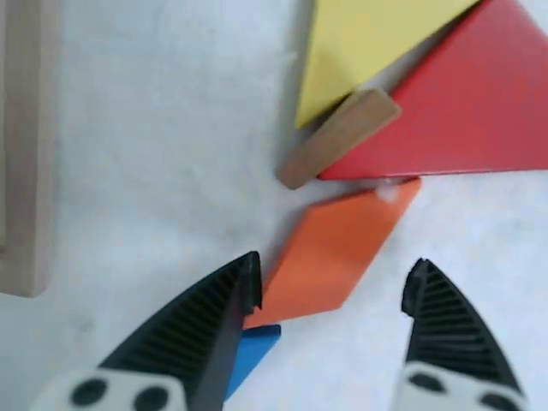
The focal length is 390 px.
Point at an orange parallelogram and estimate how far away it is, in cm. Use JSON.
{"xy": [334, 252], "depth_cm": 12.8}
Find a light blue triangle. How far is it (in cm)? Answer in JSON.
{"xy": [249, 351], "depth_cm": 13.9}
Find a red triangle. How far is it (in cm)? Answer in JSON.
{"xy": [445, 120], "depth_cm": 11.1}
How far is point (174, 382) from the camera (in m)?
0.074
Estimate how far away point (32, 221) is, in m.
0.132
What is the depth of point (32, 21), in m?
0.113
